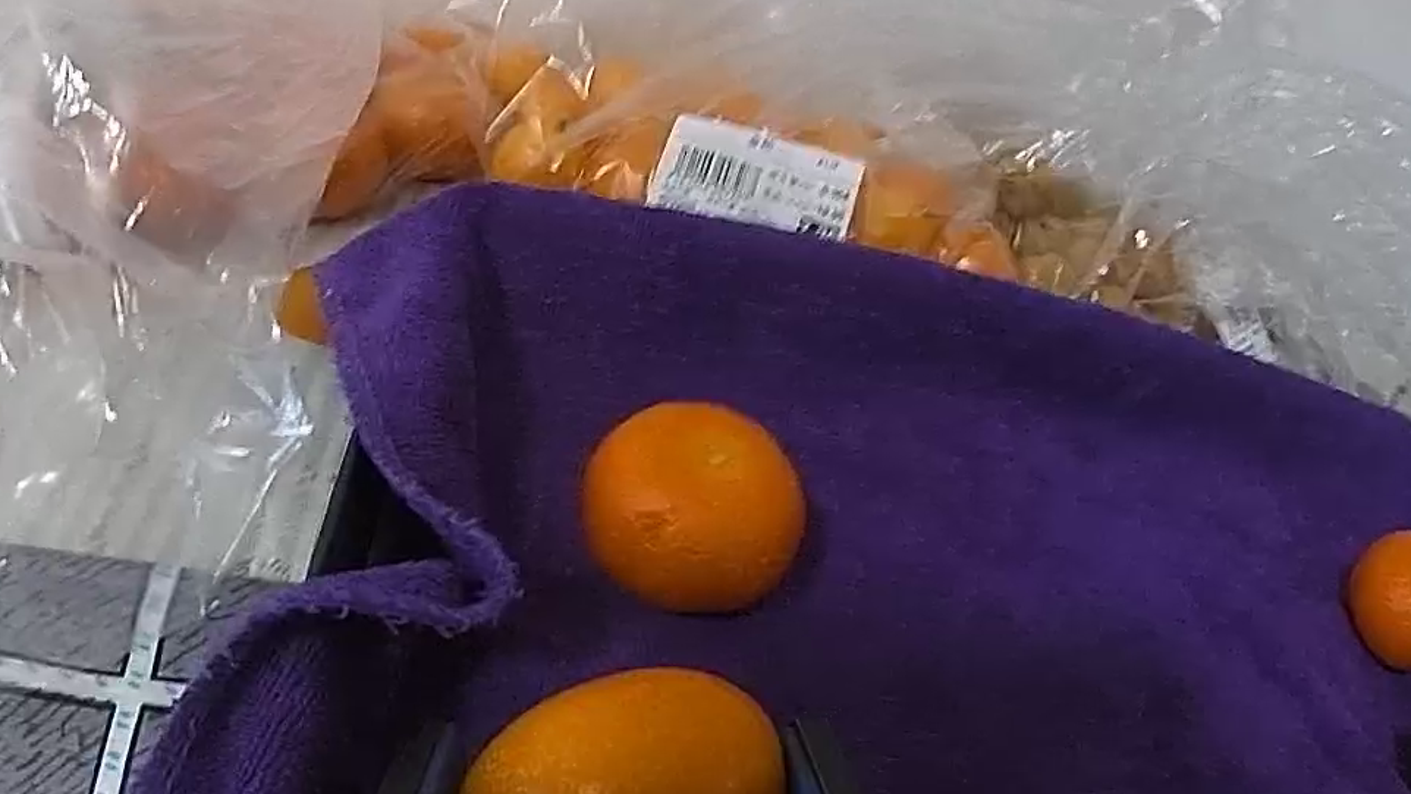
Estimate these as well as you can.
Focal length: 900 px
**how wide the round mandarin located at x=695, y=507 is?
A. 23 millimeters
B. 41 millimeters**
B

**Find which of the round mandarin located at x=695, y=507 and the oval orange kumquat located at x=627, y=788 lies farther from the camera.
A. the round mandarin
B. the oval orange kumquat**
A

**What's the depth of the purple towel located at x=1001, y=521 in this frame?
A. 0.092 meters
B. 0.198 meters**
B

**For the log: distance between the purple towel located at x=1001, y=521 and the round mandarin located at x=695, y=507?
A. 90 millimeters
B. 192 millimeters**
A

